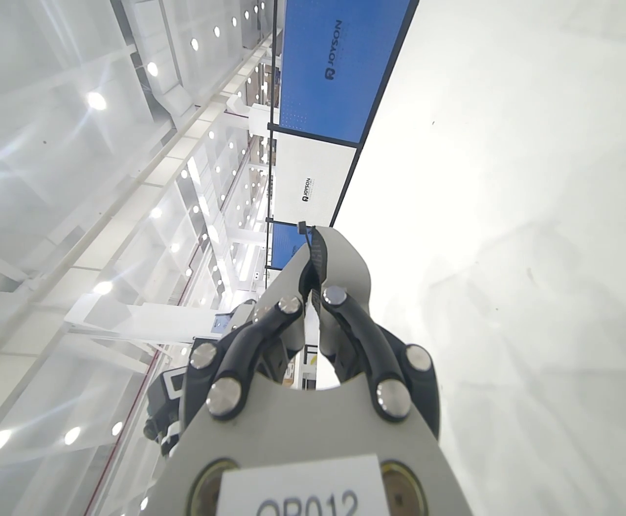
larger camera distance the spot at pixel (416, 247) or the spot at pixel (97, 487): The spot at pixel (97, 487).
the spot at pixel (161, 333) camera distance: 4.34 m.
camera-to-spot at pixel (503, 42) distance: 0.16 m.
the spot at pixel (555, 462) to the spot at pixel (161, 333) dist: 5.54 m.
further back: the spot at pixel (555, 462) or the spot at pixel (255, 259): The spot at pixel (255, 259).
the spot at pixel (211, 259) depth estimate: 6.84 m.
